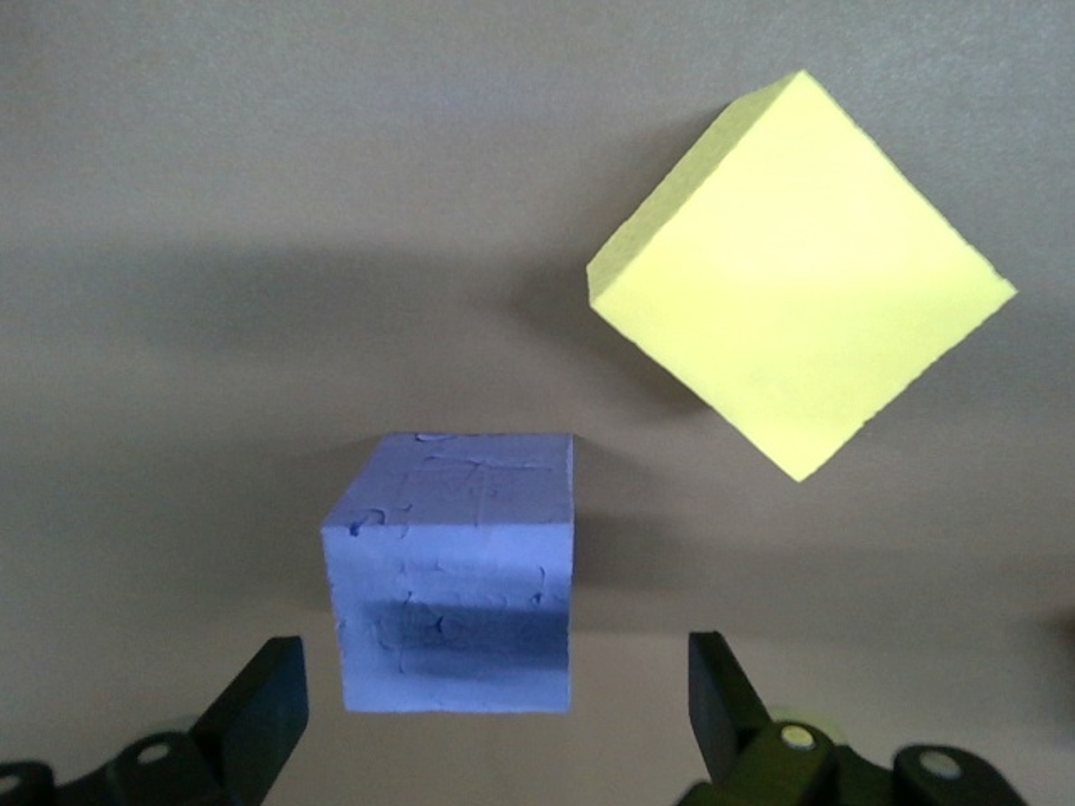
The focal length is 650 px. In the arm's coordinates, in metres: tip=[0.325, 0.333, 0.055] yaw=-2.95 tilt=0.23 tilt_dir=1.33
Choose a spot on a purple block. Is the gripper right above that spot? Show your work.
Purple block: at (454, 571)
Where the gripper would land: (498, 642)
Error right in the image ≈ -0.009 m
Error up in the image ≈ 0.023 m
Image right, in the arm's axes = (cos(yaw), sin(yaw)) = (cos(-2.95), sin(-2.95)) = (-0.982, -0.190)
Image up, in the arm's axes = (-sin(yaw), cos(yaw)) = (0.190, -0.982)
Move = error right × image right + error up × image up = -0.009 × (-0.982, -0.190) + 0.023 × (0.190, -0.982) = (0.013, -0.021) m
New position = tip + move = (0.325, 0.333) + (0.013, -0.021) = (0.338, 0.312) m
Length of the move = √(0.013² + (-0.021)²) = 0.025 m
Lined up (within 0.02 m)? 0.025 ≥ 0.02, so no
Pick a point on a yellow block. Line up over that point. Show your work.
Yellow block: at (807, 277)
Where the gripper would land: (498, 642)
Error right in the image ≈ 0.066 m
Error up in the image ≈ 0.091 m
Image right, in the arm's axes = (cos(yaw), sin(yaw)) = (cos(-2.95), sin(-2.95)) = (-0.982, -0.190)
Image up, in the arm's axes = (-sin(yaw), cos(yaw)) = (0.190, -0.982)
Move = error right × image right + error up × image up = 0.066 × (-0.982, -0.190) + 0.091 × (0.190, -0.982) = (-0.048, -0.102) m
New position = tip + move = (0.325, 0.333) + (-0.048, -0.102) = (0.277, 0.231) m
Length of the move = √((-0.048)² + (-0.102)²) = 0.113 m
Lined up before moving (within 0.02 m)? 0.113 ≥ 0.02, so no
